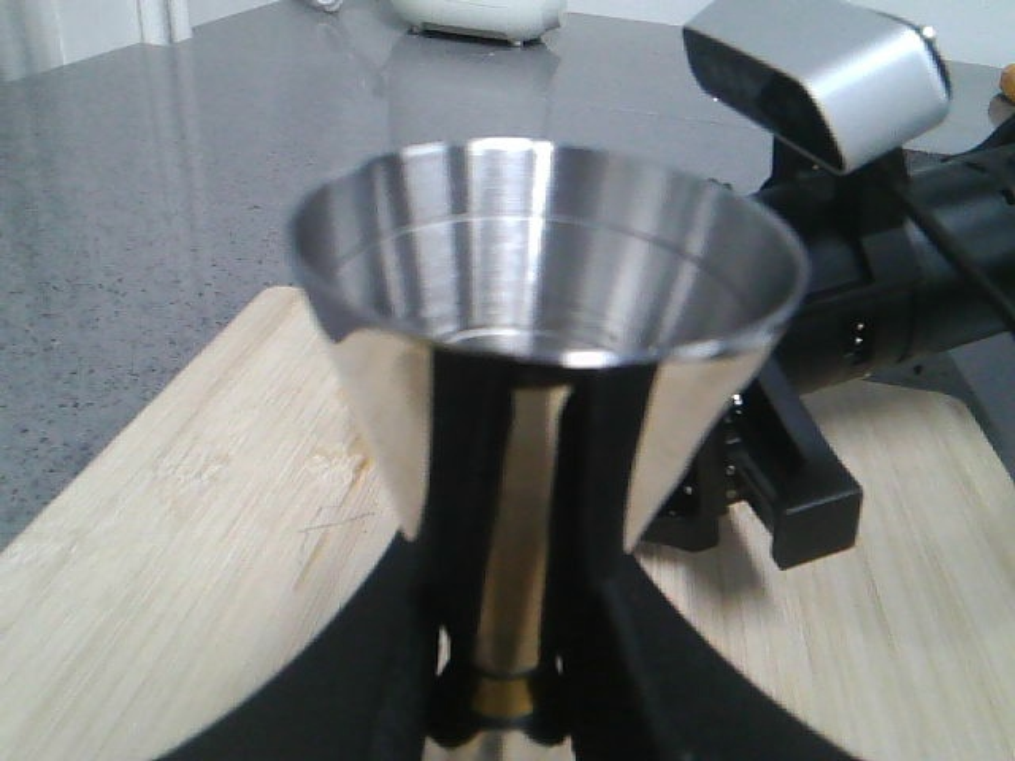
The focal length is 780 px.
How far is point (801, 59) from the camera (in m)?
0.173
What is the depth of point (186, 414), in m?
0.245
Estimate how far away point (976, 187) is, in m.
0.220
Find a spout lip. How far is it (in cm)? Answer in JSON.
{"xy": [752, 332], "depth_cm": 6.5}
